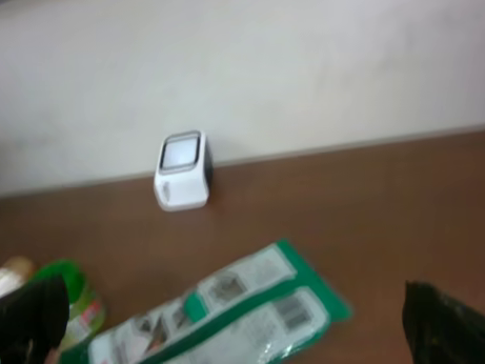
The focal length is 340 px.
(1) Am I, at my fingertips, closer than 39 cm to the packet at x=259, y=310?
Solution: yes
